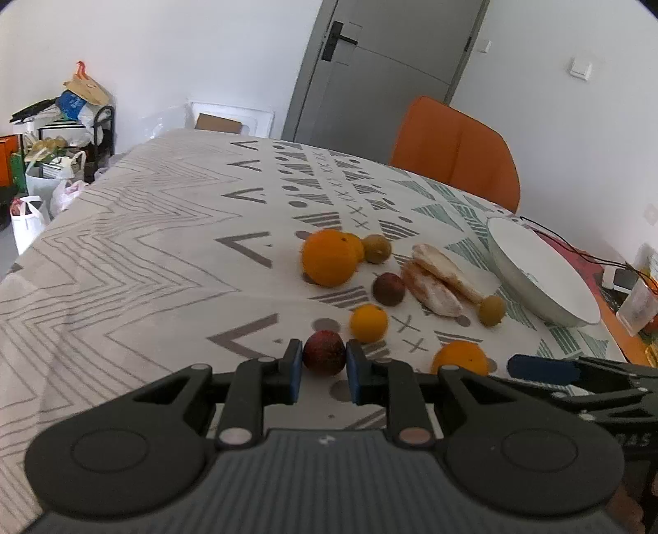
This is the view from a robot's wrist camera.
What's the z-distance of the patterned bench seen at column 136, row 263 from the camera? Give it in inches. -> 7.0
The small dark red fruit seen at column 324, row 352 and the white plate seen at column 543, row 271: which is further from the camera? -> white plate
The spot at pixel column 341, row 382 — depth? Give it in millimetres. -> 164
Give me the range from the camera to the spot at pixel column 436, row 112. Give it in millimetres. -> 704
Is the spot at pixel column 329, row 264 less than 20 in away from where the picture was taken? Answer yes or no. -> Yes
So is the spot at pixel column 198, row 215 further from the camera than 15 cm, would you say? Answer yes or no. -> Yes
